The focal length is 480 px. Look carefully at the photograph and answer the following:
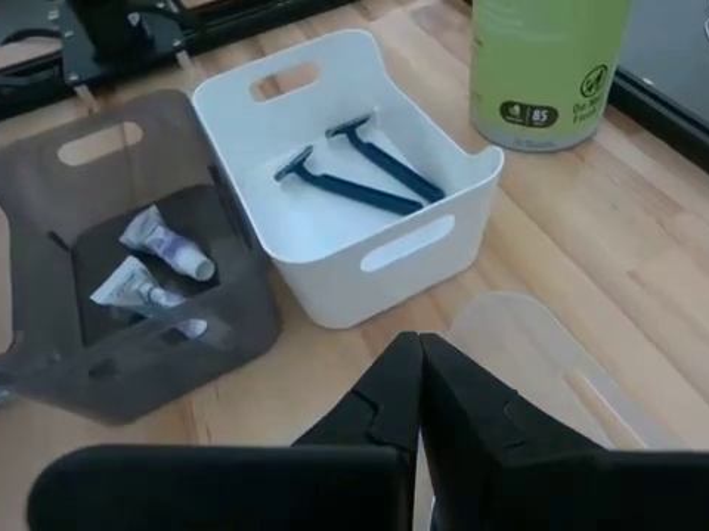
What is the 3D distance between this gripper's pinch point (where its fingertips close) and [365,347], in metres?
0.181

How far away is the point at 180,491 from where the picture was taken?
34 millimetres

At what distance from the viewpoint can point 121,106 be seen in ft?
1.125

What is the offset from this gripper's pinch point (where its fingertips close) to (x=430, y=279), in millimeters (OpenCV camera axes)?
(31, -11, 185)

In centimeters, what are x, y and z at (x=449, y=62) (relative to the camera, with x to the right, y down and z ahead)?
(9.3, -19.7, 45.9)

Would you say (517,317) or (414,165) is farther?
(414,165)

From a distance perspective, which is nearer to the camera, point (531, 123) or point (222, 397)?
point (222, 397)

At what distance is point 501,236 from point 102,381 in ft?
0.818

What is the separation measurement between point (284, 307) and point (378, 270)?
0.276 ft

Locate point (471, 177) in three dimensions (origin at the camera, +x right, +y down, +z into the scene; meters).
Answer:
(0.074, -0.055, 0.296)

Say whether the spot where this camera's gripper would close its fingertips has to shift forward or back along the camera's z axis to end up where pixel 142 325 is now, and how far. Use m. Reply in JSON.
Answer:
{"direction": "forward", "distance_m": 0.114}

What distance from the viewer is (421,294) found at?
0.994ft

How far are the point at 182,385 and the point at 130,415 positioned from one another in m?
0.032

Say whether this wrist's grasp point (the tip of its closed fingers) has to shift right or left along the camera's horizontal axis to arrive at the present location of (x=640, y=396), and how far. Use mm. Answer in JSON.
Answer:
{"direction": "right", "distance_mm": 135}

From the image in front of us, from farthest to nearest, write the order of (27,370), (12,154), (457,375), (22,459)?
(12,154) → (22,459) → (27,370) → (457,375)

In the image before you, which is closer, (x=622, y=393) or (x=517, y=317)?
(x=622, y=393)

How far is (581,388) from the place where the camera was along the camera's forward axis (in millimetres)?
251

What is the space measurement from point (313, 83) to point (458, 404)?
1.137 feet

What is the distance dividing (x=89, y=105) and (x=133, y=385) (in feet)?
1.219

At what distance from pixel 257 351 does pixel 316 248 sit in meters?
0.086

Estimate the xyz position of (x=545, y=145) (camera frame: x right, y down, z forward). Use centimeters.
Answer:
(14.6, -9.2, 35.6)

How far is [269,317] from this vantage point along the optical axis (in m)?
0.272

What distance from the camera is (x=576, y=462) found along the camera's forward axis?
0.038 m

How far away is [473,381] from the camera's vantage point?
3.06 inches

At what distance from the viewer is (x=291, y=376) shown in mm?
283

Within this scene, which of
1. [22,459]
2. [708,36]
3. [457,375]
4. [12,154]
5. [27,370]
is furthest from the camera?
[708,36]

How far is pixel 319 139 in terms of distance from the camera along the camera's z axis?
1.304 feet
